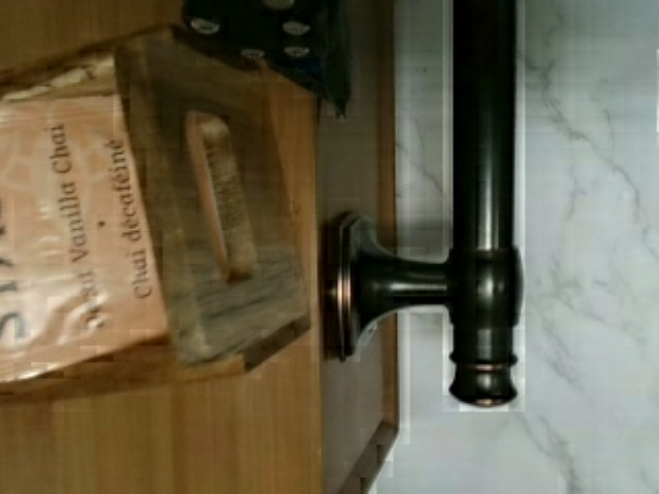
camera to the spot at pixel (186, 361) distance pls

13.3 cm

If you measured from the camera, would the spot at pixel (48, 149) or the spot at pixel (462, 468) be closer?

The spot at pixel (48, 149)

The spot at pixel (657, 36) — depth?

26.5 cm

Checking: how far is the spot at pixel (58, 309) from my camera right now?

16.1 cm

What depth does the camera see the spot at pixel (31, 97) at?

15.6 cm

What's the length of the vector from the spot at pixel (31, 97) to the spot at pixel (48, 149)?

1.2 cm

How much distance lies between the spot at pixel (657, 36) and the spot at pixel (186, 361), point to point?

24.4 cm

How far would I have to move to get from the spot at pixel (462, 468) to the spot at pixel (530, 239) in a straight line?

11.9 cm

